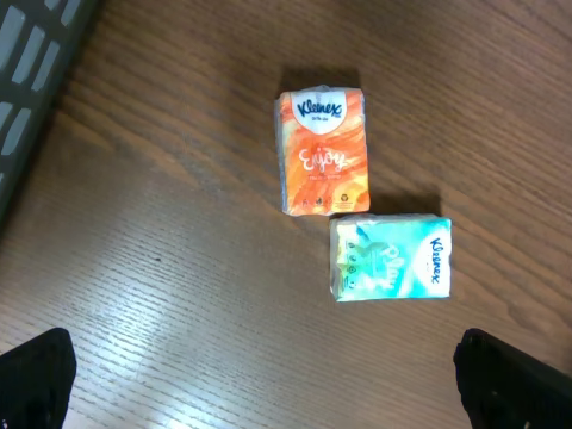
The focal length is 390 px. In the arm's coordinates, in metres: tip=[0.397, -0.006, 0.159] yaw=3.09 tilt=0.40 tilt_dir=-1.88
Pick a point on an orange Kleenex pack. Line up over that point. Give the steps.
Orange Kleenex pack: at (321, 112)
Spot straight below the gripper: (233, 248)
Gap right in the picture ~ 0.051 m
Gap up in the picture ~ 0.087 m
Picture right, in the arm's axes = (cos(yaw), sin(yaw)) = (cos(3.09), sin(3.09)) = (-0.999, 0.052)
Picture up, in the arm's axes = (-sin(yaw), cos(yaw)) = (-0.052, -0.999)
Move = gap right * picture right + gap up * picture up = 0.051 * (-0.999, 0.052) + 0.087 * (-0.052, -0.999) = (-0.055, -0.084) m
New position = tip + move = (0.397, -0.006) + (-0.055, -0.084) = (0.342, -0.090) m
Distance to move = sqrt((-0.055)**2 + (-0.084)**2) = 0.100 m
Lined up before the move (within 0.02 m)? 0.100 >= 0.02, so no
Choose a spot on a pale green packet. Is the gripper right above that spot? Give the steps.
Pale green packet: at (390, 249)
Spot straight below the gripper: (233, 248)
Gap right in the picture ~ 0.094 m
Gap up in the picture ~ 0.004 m
Picture right, in the arm's axes = (cos(yaw), sin(yaw)) = (cos(3.09), sin(3.09)) = (-0.999, 0.052)
Picture up, in the arm's axes = (-sin(yaw), cos(yaw)) = (-0.052, -0.999)
Move = gap right * picture right + gap up * picture up = 0.094 * (-0.999, 0.052) + 0.004 * (-0.052, -0.999) = (-0.094, 0.001) m
New position = tip + move = (0.397, -0.006) + (-0.094, 0.001) = (0.303, -0.005) m
Distance to move = sqrt((-0.094)**2 + 0.001**2) = 0.094 m
Lined up (within 0.02 m)? 0.094 >= 0.02, so no
